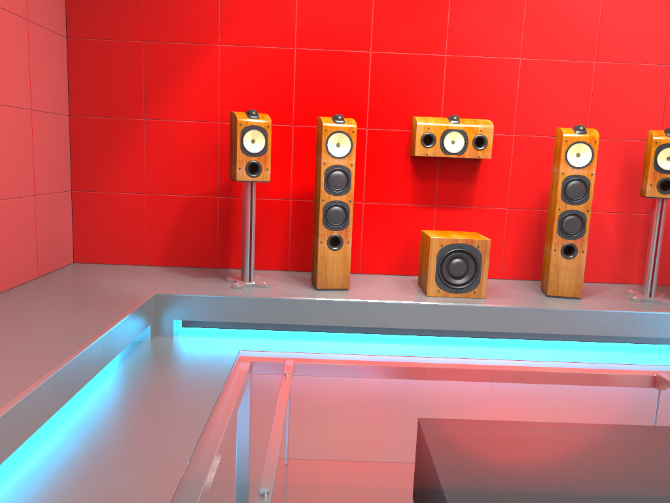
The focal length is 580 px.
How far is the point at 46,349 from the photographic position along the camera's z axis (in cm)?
231

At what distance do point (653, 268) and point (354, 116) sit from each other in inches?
83.7

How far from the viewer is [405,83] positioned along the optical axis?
153 inches

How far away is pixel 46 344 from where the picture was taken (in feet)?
7.77

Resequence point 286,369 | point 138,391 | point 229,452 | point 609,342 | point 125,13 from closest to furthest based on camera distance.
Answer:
1. point 229,452
2. point 286,369
3. point 138,391
4. point 609,342
5. point 125,13

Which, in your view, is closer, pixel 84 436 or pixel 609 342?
pixel 84 436

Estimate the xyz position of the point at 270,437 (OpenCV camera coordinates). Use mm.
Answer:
(-83, 239, 748)

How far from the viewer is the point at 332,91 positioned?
3.88 meters

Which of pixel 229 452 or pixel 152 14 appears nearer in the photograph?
pixel 229 452

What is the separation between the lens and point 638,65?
12.7 ft

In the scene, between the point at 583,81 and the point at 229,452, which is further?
the point at 583,81

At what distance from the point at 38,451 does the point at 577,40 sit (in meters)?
3.83

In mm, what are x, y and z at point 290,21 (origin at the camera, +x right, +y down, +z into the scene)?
(-290, -1504, 3805)

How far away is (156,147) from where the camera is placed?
12.9 ft

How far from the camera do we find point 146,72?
3.85 metres

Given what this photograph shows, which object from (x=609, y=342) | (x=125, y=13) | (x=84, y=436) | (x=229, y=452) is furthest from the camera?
(x=125, y=13)

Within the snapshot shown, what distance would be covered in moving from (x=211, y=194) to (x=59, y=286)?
1.14 m

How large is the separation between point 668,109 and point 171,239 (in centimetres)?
350

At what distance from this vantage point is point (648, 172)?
3.48 metres

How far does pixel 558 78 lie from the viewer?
3.88m

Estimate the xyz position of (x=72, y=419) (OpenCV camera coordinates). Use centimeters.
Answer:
(-102, 65, 226)

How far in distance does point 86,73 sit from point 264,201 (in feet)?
4.72

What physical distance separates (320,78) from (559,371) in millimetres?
3181
